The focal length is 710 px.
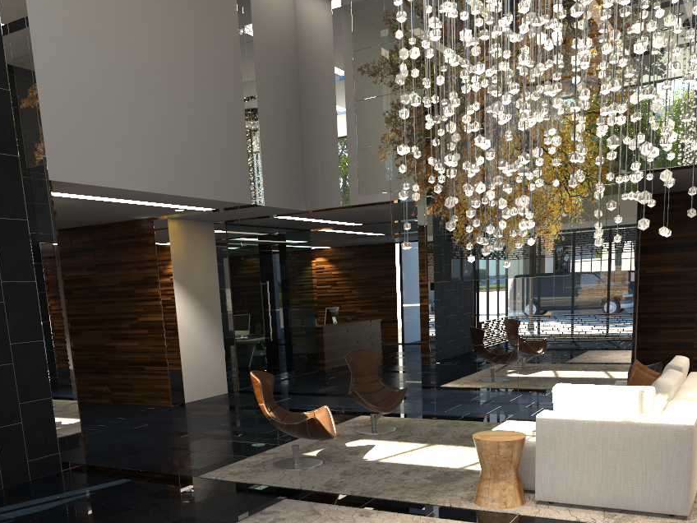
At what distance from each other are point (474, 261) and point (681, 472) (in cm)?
455

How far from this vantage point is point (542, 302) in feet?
30.7

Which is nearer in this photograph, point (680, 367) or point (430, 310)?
point (680, 367)

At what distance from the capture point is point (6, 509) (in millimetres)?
5498

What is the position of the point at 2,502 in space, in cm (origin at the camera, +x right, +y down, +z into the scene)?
(-297, 201, 573)

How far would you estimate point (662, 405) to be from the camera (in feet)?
17.6

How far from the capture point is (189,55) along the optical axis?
9.11 meters

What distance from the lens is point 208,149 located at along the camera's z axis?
30.3ft

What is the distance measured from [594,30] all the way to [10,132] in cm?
592

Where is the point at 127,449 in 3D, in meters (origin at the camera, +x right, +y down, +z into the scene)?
(-2.48, 2.05, 7.66)

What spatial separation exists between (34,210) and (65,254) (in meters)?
5.08

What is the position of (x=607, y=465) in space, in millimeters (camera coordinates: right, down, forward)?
(1807, 1383, 4779)

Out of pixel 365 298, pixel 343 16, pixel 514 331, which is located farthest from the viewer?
pixel 365 298

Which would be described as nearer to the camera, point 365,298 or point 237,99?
point 237,99

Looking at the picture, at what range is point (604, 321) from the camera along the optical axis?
8.97 m

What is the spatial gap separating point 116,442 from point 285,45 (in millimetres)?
6029

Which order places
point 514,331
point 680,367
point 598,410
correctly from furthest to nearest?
point 514,331, point 680,367, point 598,410

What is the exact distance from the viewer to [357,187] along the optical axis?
35.1 feet

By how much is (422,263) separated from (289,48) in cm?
358

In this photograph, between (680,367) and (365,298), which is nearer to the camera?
(680,367)

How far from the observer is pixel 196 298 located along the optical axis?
37.6ft

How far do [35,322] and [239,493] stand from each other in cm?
269

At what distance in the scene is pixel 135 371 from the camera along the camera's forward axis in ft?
36.3
